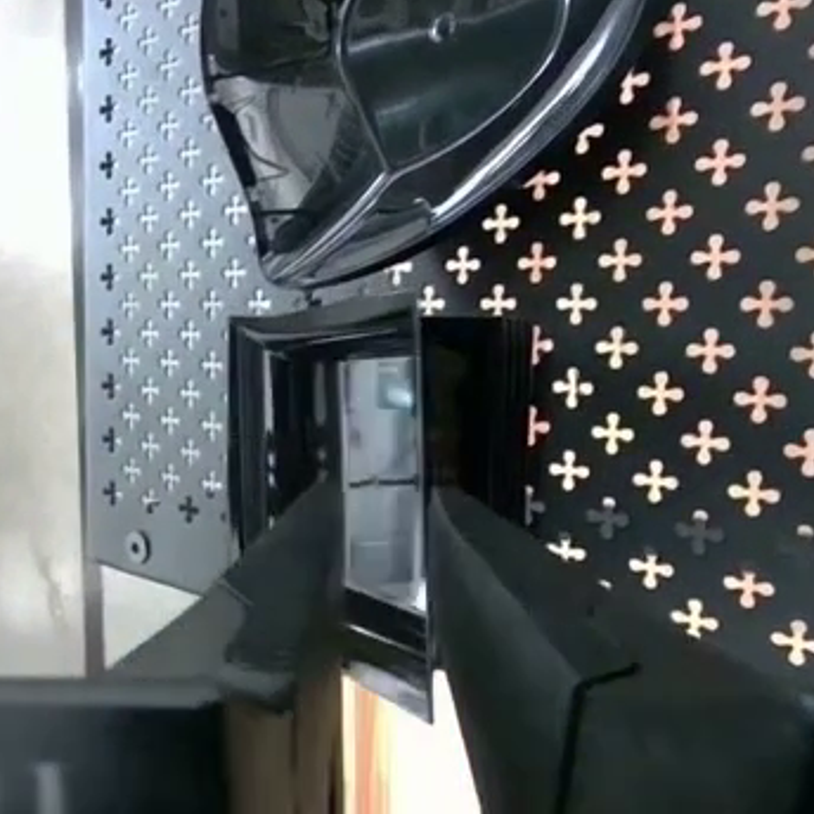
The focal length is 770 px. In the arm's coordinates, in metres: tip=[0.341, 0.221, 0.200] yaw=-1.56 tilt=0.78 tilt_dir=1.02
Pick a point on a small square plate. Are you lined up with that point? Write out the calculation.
Small square plate: at (370, 474)
Where the gripper would land, going straight down: (552, 499)
Offset right in the image: about -0.028 m
Offset up in the image: about 0.005 m
Image right, in the arm's axes = (cos(yaw), sin(yaw)) = (cos(-1.56), sin(-1.56)) = (0.011, -1.000)
Image up, in the arm's axes = (-sin(yaw), cos(yaw)) = (1.000, 0.011)
Move = offset right * image right + offset up * image up = -0.028 * (0.011, -1.000) + 0.005 * (1.000, 0.011) = (0.005, 0.028) m
New position = tip + move = (0.341, 0.221) + (0.005, 0.028) = (0.346, 0.249) m
Length of the move = sqrt(0.005^2 + 0.028^2) = 0.028 m
Lined up (within 0.02 m)? 0.028 >= 0.02, so no
